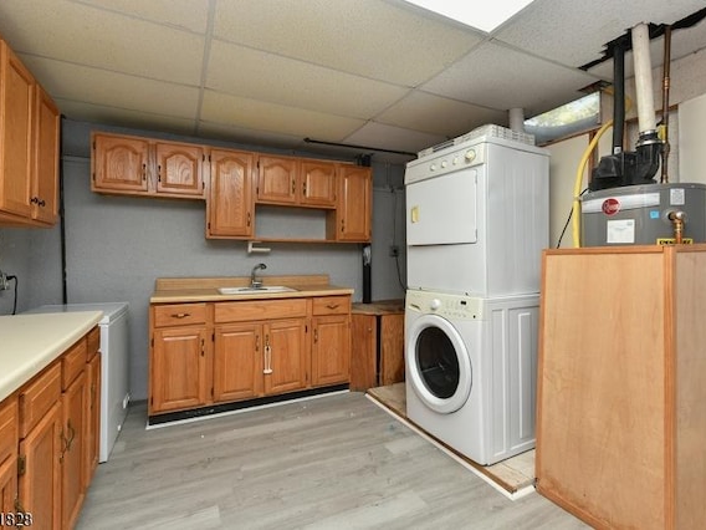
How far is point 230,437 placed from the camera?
2439 millimetres

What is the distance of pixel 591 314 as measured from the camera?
160cm

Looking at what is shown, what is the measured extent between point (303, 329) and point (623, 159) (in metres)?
2.44

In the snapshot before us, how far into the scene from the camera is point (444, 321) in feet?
7.20

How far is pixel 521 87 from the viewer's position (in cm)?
228

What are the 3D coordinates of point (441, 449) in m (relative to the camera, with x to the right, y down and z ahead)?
(0.56, 1.16, 2.24)

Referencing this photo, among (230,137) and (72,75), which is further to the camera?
(230,137)

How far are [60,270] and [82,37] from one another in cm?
185

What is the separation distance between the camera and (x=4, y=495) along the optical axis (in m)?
0.96

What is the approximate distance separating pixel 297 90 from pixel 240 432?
2344 mm

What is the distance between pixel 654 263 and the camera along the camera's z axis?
54.1 inches

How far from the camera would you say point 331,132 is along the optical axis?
314 cm

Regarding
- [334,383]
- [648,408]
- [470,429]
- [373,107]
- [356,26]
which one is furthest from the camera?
[334,383]

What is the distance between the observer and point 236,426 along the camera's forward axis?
2.60 m

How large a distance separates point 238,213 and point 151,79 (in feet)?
3.83

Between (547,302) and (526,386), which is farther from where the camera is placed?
(526,386)

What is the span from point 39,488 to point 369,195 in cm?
304

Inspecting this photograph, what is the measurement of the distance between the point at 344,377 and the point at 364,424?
0.66m

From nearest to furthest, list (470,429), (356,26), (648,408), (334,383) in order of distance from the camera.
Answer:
(648,408) → (356,26) → (470,429) → (334,383)

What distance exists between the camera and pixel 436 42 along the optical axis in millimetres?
1809

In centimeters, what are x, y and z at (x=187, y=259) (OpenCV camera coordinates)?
(-149, -5, 326)

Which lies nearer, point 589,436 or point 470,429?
point 589,436

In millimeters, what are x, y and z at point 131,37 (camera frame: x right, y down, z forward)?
(-1093, -1121, 1801)
